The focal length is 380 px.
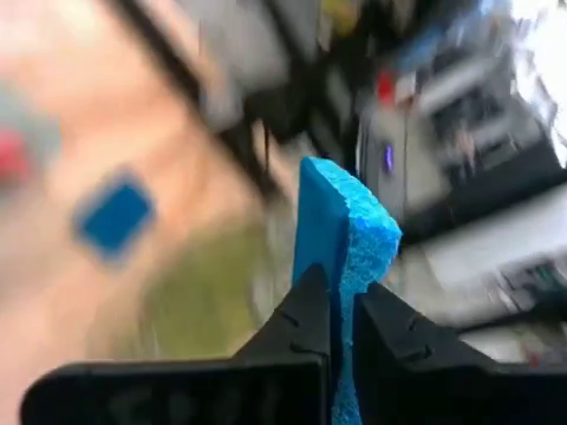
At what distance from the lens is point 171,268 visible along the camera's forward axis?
1.686ft

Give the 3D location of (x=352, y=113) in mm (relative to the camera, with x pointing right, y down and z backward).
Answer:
(199, -282, -1085)

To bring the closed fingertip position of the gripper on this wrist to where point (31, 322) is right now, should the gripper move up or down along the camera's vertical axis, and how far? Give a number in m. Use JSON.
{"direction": "down", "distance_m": 0.082}

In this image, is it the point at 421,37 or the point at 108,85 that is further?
the point at 421,37

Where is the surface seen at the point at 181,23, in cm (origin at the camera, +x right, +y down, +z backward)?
(-21.2, -39.6, -81.1)

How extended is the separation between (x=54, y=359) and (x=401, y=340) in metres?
0.40

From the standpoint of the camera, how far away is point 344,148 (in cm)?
108.4

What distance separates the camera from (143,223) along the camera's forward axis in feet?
1.67

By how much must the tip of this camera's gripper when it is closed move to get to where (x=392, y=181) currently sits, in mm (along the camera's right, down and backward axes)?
(355, -126, -1172)

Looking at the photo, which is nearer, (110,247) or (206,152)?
(110,247)

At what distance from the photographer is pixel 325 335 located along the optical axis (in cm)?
6.7

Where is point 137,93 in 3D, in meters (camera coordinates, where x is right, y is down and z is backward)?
(-0.228, -0.187, -0.615)

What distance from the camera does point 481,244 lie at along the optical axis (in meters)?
3.44

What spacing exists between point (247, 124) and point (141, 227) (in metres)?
0.33

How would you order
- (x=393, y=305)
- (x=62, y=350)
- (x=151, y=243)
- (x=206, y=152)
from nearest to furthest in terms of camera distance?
1. (x=393, y=305)
2. (x=62, y=350)
3. (x=151, y=243)
4. (x=206, y=152)

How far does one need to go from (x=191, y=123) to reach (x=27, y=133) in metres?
0.28

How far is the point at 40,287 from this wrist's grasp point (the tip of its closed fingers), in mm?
375

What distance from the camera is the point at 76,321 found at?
39.3cm

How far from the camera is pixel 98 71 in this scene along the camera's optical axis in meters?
0.57

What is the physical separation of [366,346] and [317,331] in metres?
0.01

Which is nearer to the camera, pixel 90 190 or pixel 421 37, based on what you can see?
pixel 90 190

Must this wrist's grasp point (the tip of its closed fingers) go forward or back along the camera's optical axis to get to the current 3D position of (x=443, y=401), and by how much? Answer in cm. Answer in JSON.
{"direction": "back", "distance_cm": 6.5}

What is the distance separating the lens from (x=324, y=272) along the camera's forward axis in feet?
0.33

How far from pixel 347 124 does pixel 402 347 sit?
1071mm

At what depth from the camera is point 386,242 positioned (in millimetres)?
91

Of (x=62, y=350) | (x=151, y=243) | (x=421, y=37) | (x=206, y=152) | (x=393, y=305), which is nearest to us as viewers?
(x=393, y=305)

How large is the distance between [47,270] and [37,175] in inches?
4.34
